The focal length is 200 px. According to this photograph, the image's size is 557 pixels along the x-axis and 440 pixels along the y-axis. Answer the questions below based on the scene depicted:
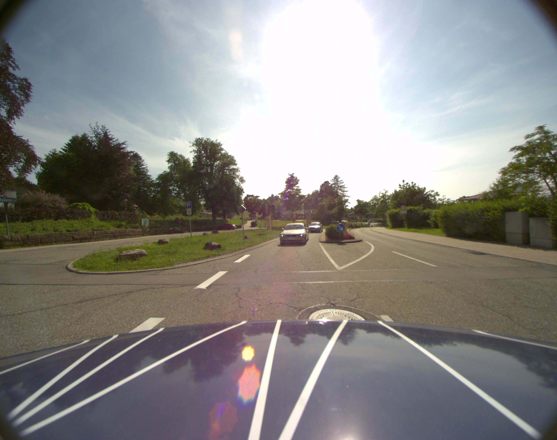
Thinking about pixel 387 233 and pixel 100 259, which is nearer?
pixel 100 259

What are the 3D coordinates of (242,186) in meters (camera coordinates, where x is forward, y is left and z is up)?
(50.81, 9.67, 9.23)

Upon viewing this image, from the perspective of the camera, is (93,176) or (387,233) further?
(93,176)

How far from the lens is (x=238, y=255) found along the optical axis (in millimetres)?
9650

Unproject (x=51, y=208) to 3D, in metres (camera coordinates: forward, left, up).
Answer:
(25.76, 30.08, 1.80)

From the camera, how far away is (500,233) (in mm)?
9666

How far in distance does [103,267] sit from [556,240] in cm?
1723

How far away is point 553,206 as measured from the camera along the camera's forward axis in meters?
8.05

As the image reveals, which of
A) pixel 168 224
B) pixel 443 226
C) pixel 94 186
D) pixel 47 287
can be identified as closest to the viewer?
pixel 47 287

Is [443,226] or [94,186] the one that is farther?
[94,186]

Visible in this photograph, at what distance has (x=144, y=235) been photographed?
23.5 m

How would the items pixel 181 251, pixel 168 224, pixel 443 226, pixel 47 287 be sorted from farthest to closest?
pixel 168 224 > pixel 443 226 > pixel 181 251 > pixel 47 287

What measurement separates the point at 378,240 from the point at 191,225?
112 feet

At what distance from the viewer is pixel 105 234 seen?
17.2 metres

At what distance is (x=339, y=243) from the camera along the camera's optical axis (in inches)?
500

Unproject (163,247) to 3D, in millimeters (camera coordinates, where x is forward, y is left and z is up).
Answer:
(10913, 6488, -1424)

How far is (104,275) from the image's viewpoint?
6.31m

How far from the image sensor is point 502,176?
33.0ft

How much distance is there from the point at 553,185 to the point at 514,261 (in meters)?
4.20

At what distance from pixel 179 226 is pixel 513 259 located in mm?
33876

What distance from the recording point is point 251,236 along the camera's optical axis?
18166 mm

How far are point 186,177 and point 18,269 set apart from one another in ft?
127

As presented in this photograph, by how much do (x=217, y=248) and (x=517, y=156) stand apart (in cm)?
1445
